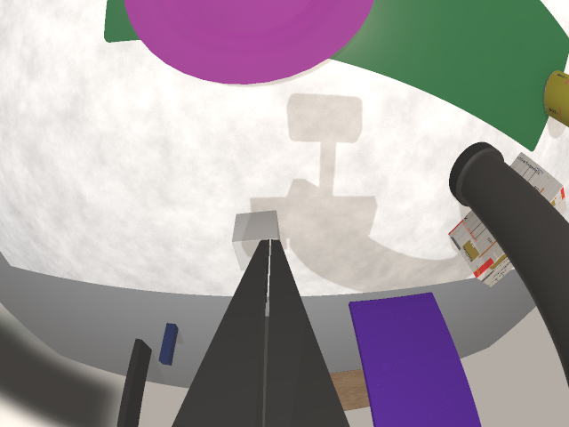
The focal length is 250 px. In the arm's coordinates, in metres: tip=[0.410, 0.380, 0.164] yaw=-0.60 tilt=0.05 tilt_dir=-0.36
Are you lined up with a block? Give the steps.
Block: at (252, 233)
Where the gripper would land: (270, 135)
Gap right in the picture ≈ -0.022 m
Gap up in the picture ≈ -0.092 m
Picture right, in the arm's axes = (cos(yaw), sin(yaw)) = (cos(-0.60), sin(-0.60)) = (0.825, -0.565)
Picture up, in the arm's axes = (-sin(yaw), cos(yaw)) = (0.565, 0.825)
Move = gap right * picture right + gap up * picture up = -0.022 * (0.825, -0.565) + (-0.092) * (0.565, 0.825) = (-0.070, -0.063) m
Goal = tip + move = (0.410, 0.380) + (-0.070, -0.063) = (0.340, 0.317) m
Distance to move = sqrt((-0.070)^2 + (-0.063)^2) = 0.094 m
Lined up (within 0.02 m)? 0.094 >= 0.02, so no
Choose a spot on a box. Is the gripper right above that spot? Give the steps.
Box: at (482, 241)
Where the gripper would land: (270, 135)
Gap right in the picture ≈ 0.287 m
Gap up in the picture ≈ -0.116 m
Picture right, in the arm's axes = (cos(yaw), sin(yaw)) = (cos(-0.60), sin(-0.60)) = (0.825, -0.565)
Picture up, in the arm's axes = (-sin(yaw), cos(yaw)) = (0.565, 0.825)
Move = gap right * picture right + gap up * picture up = 0.287 * (0.825, -0.565) + (-0.116) * (0.565, 0.825) = (0.171, -0.258) m
Goal = tip + move = (0.410, 0.380) + (0.171, -0.258) = (0.581, 0.122) m
Distance to move = sqrt(0.171^2 + (-0.258)^2) = 0.310 m
Lined up (within 0.02 m)? 0.310 >= 0.02, so no
